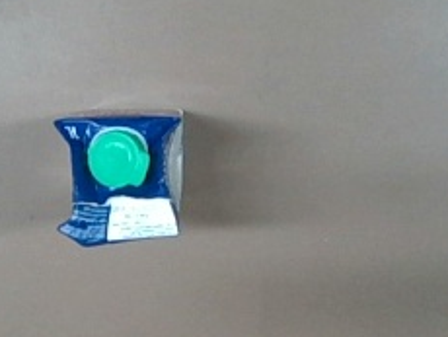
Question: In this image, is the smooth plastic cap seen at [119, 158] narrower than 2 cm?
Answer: No

